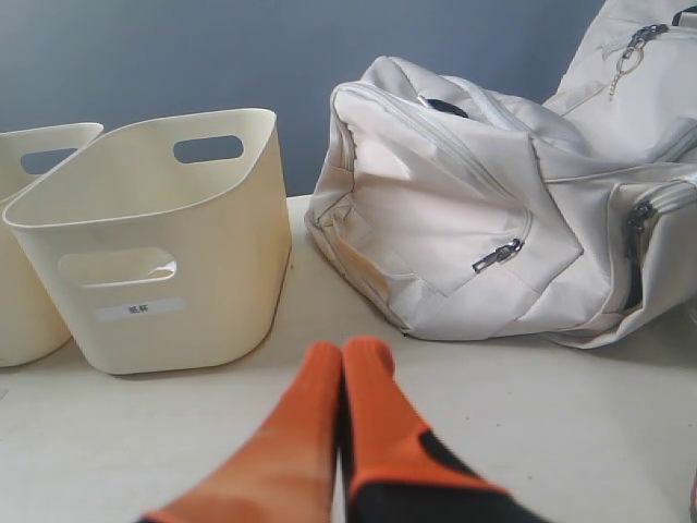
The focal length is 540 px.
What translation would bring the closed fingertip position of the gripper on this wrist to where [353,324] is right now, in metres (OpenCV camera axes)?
(0.006, 0.039, 0.321)

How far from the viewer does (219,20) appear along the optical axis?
0.764m

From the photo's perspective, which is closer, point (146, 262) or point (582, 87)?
point (146, 262)

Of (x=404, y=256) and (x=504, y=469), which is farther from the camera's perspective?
(x=404, y=256)

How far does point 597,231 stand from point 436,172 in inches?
4.84

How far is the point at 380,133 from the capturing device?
1.391 ft

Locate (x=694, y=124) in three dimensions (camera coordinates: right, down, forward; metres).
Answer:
(0.272, -0.089, 0.425)

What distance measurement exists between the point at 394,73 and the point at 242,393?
28.6 cm

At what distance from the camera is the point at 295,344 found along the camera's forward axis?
0.429 metres

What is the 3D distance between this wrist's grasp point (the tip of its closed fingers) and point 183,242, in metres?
0.255

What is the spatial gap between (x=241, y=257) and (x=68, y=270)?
0.398ft

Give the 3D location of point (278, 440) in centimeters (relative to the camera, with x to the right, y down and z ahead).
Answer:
(-1.0, 2.9, 7.8)

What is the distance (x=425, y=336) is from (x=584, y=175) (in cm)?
16.2

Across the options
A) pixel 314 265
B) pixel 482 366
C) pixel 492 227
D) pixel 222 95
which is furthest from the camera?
pixel 222 95

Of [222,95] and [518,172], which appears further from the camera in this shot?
[222,95]

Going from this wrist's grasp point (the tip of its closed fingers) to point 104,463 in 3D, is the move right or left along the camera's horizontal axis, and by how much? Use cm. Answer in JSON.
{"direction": "left", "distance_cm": 15.8}

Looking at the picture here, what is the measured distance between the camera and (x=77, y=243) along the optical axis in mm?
353

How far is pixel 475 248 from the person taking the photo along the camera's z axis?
0.429 m

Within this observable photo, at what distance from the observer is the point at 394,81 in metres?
0.450

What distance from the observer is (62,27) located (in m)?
0.752

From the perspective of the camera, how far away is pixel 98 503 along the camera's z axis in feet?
1.076

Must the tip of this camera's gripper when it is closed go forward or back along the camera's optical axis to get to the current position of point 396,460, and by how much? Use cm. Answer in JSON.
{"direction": "back", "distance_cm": 4.7}

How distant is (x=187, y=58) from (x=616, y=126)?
1.899ft

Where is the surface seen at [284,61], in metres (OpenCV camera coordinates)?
(-0.092, -0.264, 0.802)

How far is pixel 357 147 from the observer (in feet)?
1.736

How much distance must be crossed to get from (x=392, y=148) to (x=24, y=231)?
0.267 m

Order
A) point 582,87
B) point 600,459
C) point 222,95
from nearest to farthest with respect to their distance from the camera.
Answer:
1. point 600,459
2. point 582,87
3. point 222,95
